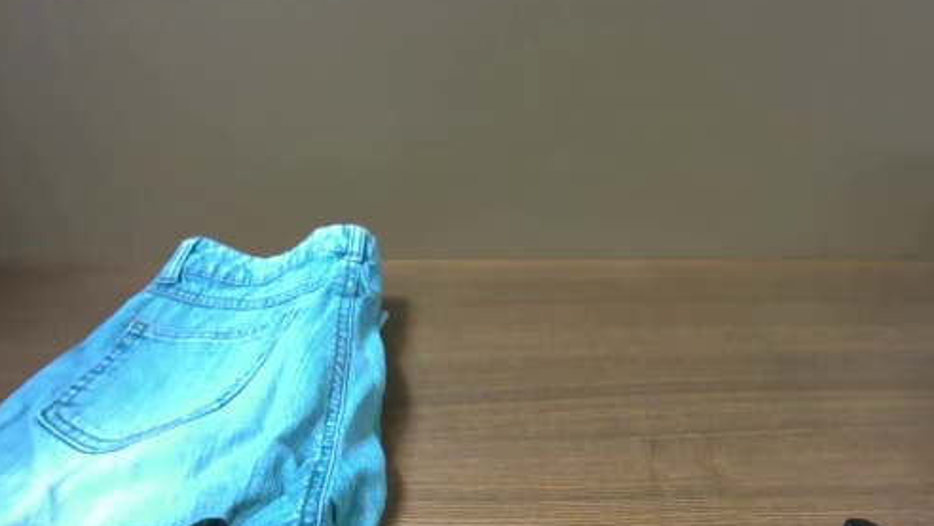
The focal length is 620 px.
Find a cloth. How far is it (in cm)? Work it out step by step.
Location: (200, 416)
Edges: (9, 397), (381, 386)
Span in pixels = √((381 − 9)² + (397 − 386)²) = 372 px
Real span ≈ 22.0 cm
Distance from the camera = focal length × real span / span in pixels = 620 × 22.0 / 372 = 36.7 cm
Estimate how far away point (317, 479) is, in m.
0.301
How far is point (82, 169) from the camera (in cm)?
56.9
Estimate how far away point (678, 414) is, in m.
0.409
